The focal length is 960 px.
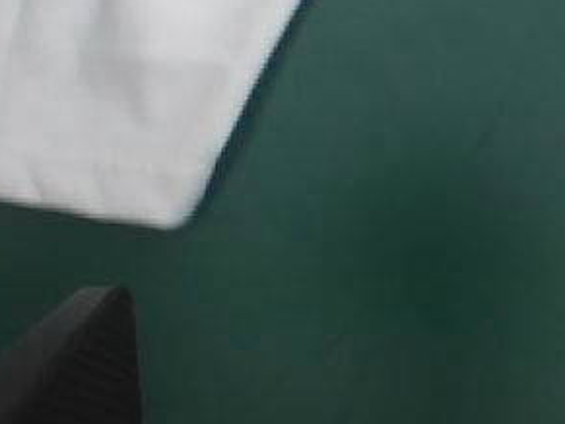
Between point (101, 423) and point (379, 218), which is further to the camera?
point (379, 218)

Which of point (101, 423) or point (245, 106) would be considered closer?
point (101, 423)

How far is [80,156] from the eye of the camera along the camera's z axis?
324 mm

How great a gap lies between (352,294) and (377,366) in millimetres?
24

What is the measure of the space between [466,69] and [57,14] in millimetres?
138

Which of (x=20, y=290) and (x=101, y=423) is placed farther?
(x=20, y=290)

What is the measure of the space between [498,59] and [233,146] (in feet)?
0.304

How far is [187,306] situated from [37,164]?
0.069 meters

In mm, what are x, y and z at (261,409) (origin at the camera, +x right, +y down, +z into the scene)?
(-7, 64, 326)

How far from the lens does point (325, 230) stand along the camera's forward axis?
1.050ft

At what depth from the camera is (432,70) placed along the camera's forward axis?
312 mm

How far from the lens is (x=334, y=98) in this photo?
1.042 ft

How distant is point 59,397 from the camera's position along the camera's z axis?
0.327 feet

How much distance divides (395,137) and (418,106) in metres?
0.013

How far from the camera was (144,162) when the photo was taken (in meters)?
0.320

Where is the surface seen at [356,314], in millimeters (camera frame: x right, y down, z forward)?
(24, 33, 320)

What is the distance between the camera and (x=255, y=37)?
0.310 m

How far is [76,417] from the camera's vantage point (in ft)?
0.341

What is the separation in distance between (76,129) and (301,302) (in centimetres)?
9.4

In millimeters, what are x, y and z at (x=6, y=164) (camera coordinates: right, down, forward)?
(-92, -16, 329)

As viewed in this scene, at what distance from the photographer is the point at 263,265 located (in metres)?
0.324
